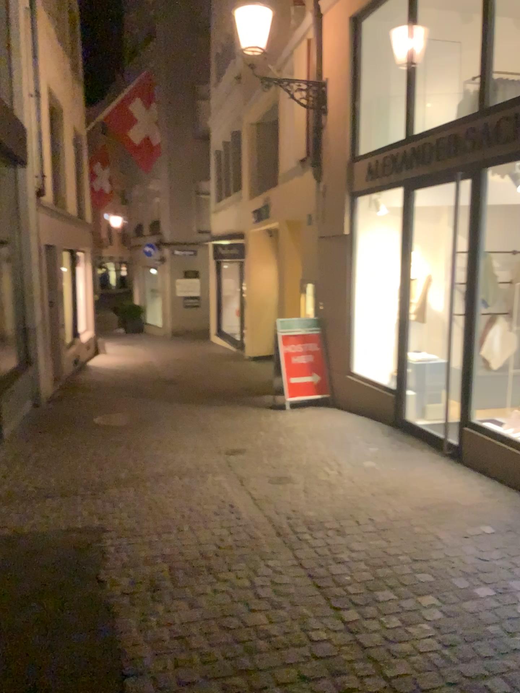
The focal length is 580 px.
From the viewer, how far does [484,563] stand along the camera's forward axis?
10.6 feet

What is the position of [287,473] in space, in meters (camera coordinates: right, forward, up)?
(0.23, 4.80, -1.11)

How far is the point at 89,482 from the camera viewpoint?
4.59 m

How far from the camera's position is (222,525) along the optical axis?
379cm

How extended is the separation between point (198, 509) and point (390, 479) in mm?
1568

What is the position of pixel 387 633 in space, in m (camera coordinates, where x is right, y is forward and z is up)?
(0.57, 2.60, -1.32)

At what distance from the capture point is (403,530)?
12.0 feet

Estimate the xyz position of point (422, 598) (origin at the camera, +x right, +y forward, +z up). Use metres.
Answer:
(0.81, 2.88, -1.28)

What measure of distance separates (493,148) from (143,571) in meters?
4.01

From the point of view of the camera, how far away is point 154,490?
4430mm

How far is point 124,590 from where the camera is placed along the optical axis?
2959 mm

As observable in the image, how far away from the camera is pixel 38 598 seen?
2.90m

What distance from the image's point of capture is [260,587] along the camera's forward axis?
300cm

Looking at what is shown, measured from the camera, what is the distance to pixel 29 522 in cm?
384

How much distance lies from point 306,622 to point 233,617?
0.34 m
